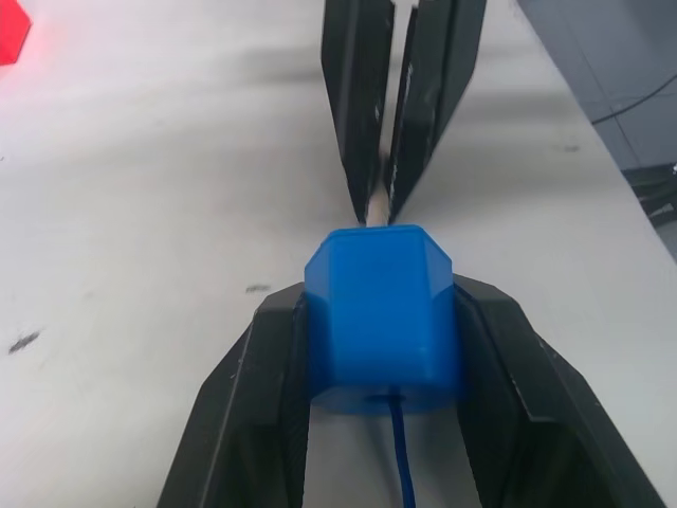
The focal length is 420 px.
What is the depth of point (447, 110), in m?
0.096
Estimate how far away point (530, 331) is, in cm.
6.9
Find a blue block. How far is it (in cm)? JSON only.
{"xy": [381, 322], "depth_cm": 7.3}
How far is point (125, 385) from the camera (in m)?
0.102
